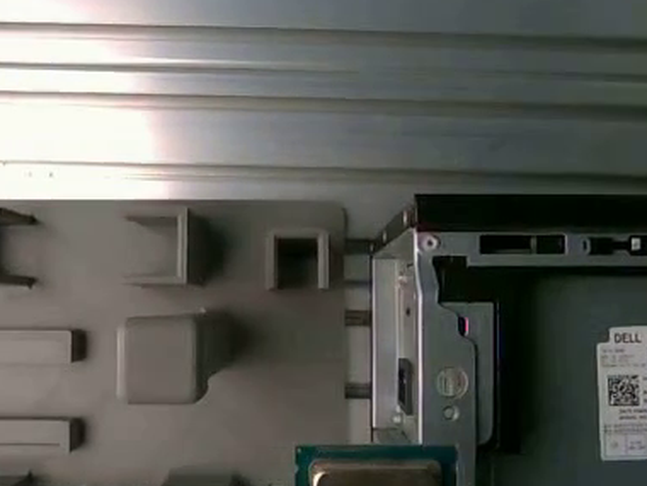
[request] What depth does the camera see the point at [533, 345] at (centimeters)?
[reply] 21.4 cm.
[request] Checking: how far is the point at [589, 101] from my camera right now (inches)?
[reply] 15.1 in.
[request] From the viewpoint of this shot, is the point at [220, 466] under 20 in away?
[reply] Yes.
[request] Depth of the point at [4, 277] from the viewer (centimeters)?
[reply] 33.6 cm.
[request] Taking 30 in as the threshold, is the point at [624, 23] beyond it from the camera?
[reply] No.
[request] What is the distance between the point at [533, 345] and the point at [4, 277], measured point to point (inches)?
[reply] 10.2 in.
